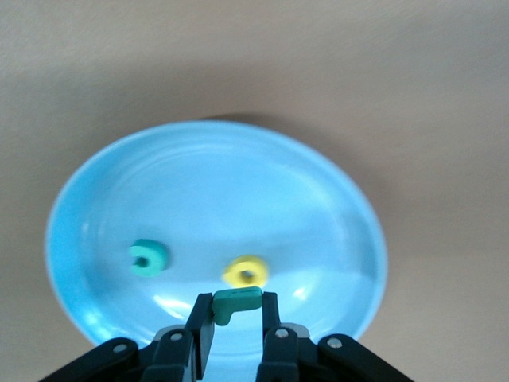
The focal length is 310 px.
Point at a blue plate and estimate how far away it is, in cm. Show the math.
Location: (219, 191)
Edge pixels: (46, 237), (379, 227)
Size in the image = √((379 - 46)² + (237 - 227)²) = 333 px
Actual size ≈ 18.6 cm
Distance = focal length × actual size / size in the image = 310 × 18.6 / 333 = 17.3 cm
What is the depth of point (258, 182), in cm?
17.9
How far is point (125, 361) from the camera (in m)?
0.104
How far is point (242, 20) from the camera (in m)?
0.144
